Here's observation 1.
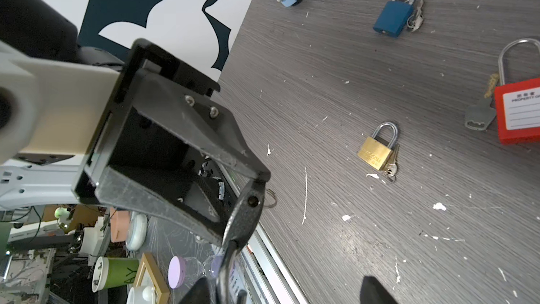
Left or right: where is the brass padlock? right
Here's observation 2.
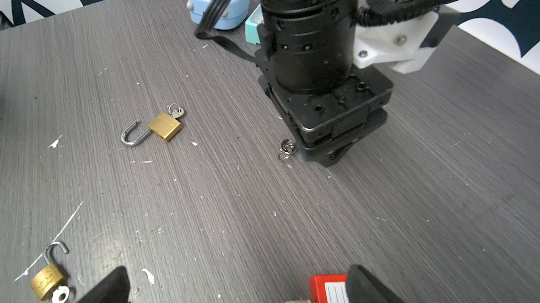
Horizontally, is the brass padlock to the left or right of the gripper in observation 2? left
